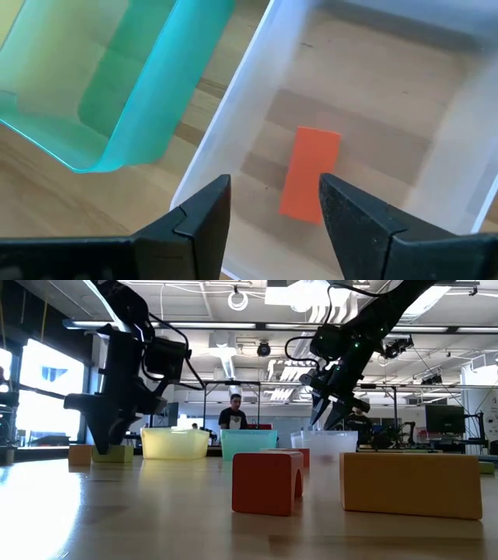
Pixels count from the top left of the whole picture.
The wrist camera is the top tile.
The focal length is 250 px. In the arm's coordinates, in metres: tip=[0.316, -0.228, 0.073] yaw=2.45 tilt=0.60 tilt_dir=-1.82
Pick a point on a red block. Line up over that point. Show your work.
Red block: pixel (309, 175)
Where the gripper would land: (296, 184)
Error right in the image: about 0.009 m
Error up in the image: about 0.006 m
Image right, in the arm's axes = (cos(yaw), sin(yaw)) = (cos(2.45), sin(2.45)) = (-0.770, 0.638)
Image up, in the arm's axes = (-sin(yaw), cos(yaw)) = (-0.638, -0.770)
Move = error right * image right + error up * image up = 0.009 * (-0.770, 0.638) + 0.006 * (-0.638, -0.770) = (-0.011, 0.001) m
Target = tip + move = (0.316, -0.228) + (-0.011, 0.001) = (0.305, -0.227) m
Length of the move = sqrt((-0.011)^2 + 0.001^2) = 0.011 m
Lined up to begin with (within 0.02 m)? 0.011 < 0.02, so yes
